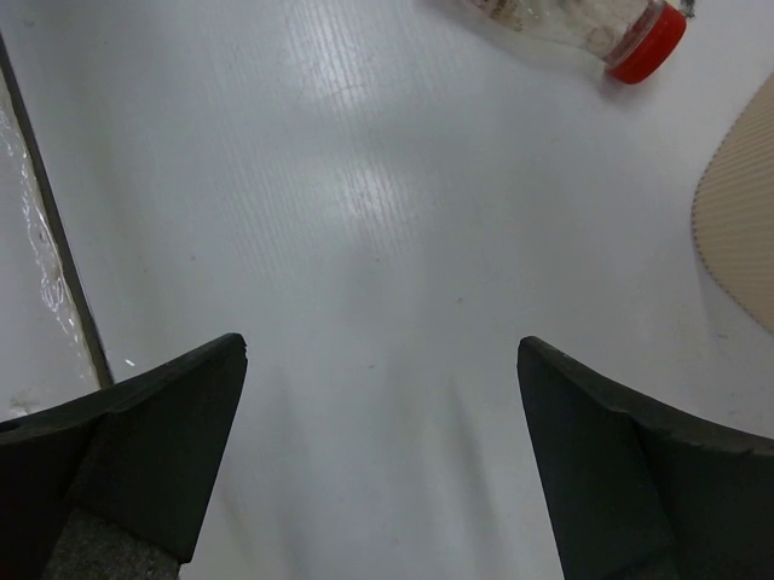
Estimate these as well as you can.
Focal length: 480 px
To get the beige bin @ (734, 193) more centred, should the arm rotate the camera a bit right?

Yes

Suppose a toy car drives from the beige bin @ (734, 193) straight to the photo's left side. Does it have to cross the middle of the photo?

Yes

